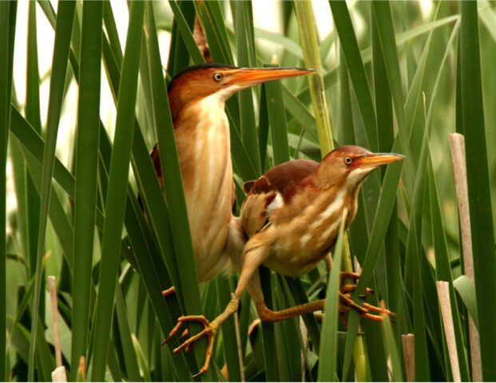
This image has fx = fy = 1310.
estimated depth of the blade of grass @ (172, 187): 25.2 in.
point-to-point distance the blade of grass @ (172, 187)–the sunlit grass blade @ (117, 191): 1.4 in.
measured distance the tan broken reed stalk @ (466, 238) to the crouching bittern @ (294, 229): 3.9 in.
distance between the surface at (473, 168) and the surface at (215, 274): 8.5 in.
the sunlit grass blade @ (117, 191) observed depth: 24.2 in.
